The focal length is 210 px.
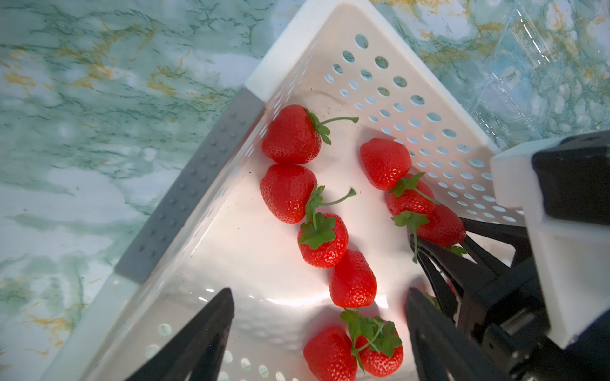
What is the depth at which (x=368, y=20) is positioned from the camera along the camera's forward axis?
10.2cm

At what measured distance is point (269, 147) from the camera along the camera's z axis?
0.500 feet

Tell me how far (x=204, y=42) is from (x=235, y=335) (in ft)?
0.693

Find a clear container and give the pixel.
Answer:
[534, 75]

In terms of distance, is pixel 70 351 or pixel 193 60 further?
pixel 193 60

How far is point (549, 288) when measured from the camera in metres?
0.107

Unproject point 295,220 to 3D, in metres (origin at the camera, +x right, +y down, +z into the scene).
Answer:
(-0.014, 0.028, 0.154)

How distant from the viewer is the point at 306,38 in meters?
0.093

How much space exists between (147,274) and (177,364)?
0.119 feet

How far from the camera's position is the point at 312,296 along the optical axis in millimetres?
192

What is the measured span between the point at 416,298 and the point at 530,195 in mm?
76

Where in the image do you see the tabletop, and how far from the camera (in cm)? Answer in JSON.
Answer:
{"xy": [98, 98], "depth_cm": 13.8}

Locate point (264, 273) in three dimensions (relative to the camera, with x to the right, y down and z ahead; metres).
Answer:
(-0.042, 0.073, 0.178)

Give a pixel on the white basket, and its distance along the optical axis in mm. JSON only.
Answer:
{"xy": [283, 74], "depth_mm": 91}

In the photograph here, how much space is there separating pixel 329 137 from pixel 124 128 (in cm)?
14.7

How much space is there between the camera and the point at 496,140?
0.800 feet

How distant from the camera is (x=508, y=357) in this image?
0.362ft

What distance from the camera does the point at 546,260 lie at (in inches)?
4.11

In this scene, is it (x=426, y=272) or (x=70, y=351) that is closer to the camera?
(x=70, y=351)
